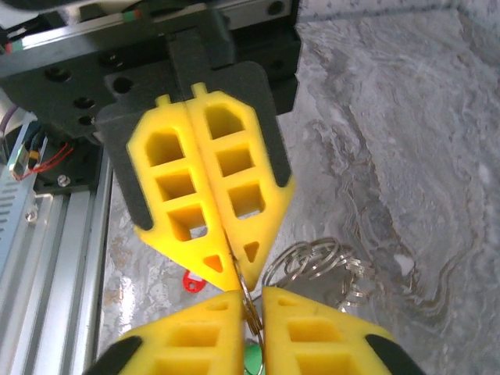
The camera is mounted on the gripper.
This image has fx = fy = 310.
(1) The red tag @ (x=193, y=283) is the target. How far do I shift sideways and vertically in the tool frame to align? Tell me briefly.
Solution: It's 5.5 cm to the left and 13.2 cm down.
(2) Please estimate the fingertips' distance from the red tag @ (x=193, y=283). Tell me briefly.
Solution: Estimated at 20.9 cm.
